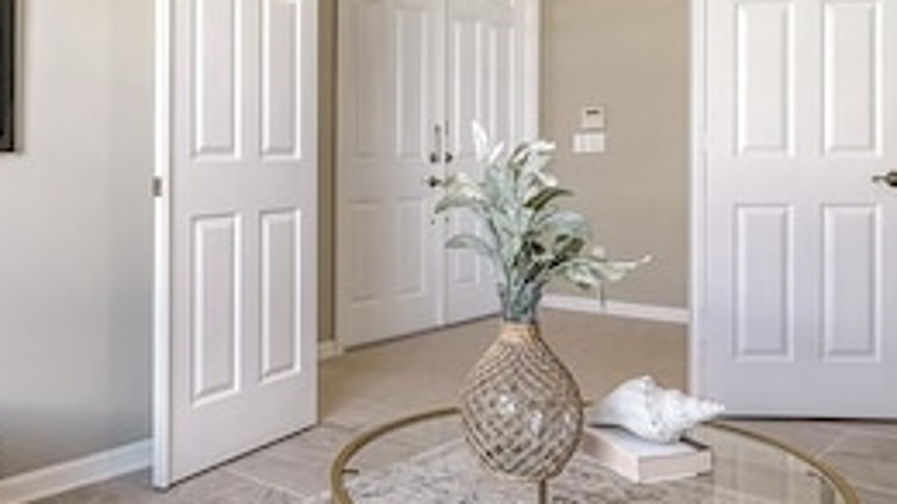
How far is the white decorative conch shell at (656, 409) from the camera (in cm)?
170.7
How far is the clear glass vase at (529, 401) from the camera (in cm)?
161.2
